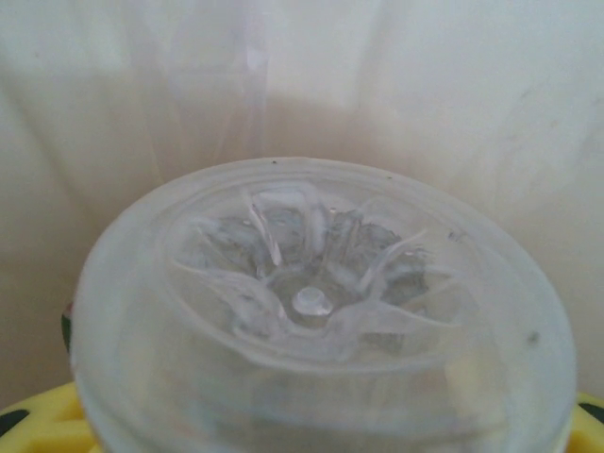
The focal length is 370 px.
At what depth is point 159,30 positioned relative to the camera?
34.3cm

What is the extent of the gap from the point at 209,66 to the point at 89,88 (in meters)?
0.11

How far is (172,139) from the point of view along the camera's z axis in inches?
12.44

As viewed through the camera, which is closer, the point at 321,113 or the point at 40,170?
the point at 40,170

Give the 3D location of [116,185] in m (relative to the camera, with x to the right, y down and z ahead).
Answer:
(-0.143, -0.034, 0.293)

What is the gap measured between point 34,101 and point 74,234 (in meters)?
0.12

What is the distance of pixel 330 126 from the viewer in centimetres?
35.0

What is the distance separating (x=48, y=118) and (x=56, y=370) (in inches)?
7.80

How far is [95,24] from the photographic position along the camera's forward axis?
334 millimetres

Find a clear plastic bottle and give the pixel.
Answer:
[321, 302]

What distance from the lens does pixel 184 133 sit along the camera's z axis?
1.049ft

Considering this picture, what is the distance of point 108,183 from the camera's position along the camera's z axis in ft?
0.96

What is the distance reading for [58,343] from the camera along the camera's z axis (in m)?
0.25

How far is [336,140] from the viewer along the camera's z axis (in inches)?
13.64

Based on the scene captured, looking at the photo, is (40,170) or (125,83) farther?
(125,83)

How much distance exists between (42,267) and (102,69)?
0.18 metres

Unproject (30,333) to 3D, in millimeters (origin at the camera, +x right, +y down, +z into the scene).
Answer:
(-180, 72, 248)
